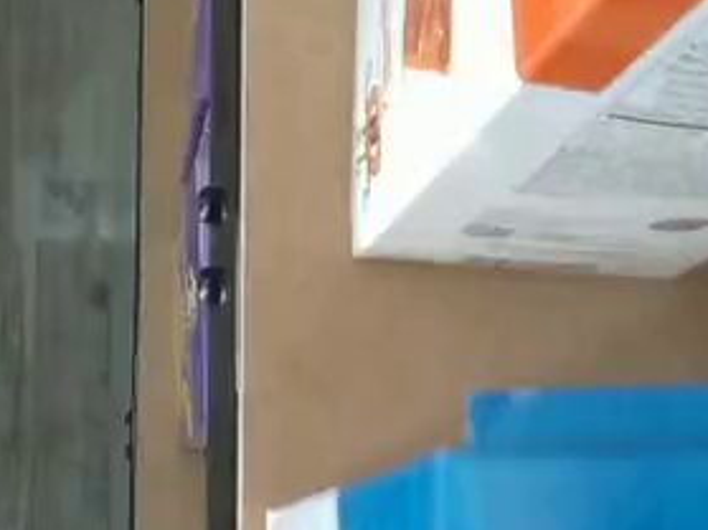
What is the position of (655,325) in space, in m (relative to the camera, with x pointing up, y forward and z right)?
(-0.013, 0.332, 0.066)

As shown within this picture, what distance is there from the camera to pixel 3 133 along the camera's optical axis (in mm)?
1035

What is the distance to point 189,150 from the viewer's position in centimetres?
91.4

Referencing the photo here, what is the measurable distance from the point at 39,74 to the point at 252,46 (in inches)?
29.41

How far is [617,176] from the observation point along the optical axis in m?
0.24

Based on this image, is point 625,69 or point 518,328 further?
point 518,328

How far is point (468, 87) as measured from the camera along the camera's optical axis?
22.4cm

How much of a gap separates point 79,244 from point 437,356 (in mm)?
736

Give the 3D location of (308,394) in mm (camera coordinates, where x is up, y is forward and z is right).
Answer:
(-27, 318, -9)

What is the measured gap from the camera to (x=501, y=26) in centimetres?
20.6

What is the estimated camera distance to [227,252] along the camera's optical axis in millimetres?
349

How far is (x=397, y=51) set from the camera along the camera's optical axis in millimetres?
279

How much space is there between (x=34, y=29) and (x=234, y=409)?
774 mm

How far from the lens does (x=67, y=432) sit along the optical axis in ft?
3.31

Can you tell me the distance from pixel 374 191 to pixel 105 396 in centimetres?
74.2

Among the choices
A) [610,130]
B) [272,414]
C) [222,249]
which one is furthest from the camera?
[222,249]

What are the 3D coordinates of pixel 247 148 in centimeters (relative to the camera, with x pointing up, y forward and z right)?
(2.5, 32.5, -2.3)

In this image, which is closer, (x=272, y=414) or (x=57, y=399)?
(x=272, y=414)

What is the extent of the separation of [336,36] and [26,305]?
2.362 ft

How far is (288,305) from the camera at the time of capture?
1.051 feet

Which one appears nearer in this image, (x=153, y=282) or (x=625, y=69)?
(x=625, y=69)

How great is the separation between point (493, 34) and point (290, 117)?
0.399 feet

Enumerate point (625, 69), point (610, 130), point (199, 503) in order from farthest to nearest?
1. point (199, 503)
2. point (610, 130)
3. point (625, 69)
